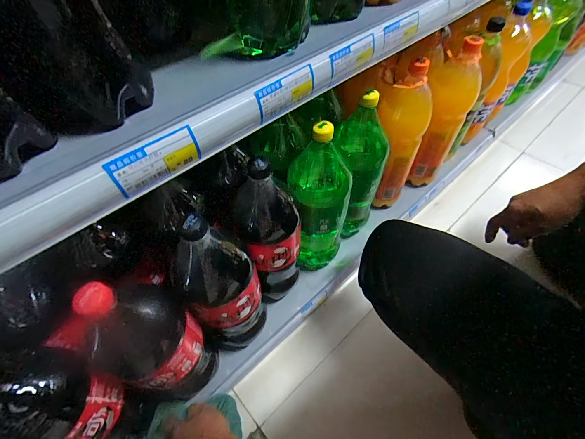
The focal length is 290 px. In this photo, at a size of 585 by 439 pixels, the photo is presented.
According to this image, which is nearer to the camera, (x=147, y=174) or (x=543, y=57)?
(x=147, y=174)

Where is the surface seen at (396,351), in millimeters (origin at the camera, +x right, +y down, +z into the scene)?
(247, 314, 695)

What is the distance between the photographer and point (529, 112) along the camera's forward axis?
119.8 cm

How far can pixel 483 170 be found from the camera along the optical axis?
105.7 centimetres

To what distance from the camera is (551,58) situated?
824 mm

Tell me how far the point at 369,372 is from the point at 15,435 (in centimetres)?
61.1

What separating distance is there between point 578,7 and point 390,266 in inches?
31.66

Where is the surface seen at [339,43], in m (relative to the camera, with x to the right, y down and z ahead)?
(0.050, -0.188, 0.313)

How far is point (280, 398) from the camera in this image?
62.5 cm

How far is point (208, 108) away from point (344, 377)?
64.2 cm

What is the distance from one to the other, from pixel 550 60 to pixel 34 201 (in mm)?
1183

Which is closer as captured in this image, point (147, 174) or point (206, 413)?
point (147, 174)

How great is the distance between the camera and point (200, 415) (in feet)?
1.427

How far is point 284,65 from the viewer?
11.36 inches

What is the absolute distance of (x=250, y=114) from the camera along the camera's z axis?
0.919ft

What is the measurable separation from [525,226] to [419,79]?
0.908 ft

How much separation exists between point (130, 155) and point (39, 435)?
0.931 feet

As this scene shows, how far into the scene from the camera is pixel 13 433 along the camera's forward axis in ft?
0.876

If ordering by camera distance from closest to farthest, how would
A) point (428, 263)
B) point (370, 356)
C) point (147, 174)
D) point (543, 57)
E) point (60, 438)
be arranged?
1. point (147, 174)
2. point (60, 438)
3. point (428, 263)
4. point (370, 356)
5. point (543, 57)

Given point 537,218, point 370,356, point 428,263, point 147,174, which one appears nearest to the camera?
point 147,174

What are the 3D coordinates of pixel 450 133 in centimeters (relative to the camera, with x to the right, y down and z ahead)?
(32.0, -17.4, 59.3)

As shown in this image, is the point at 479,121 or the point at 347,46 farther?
the point at 479,121

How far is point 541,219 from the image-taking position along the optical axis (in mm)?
414
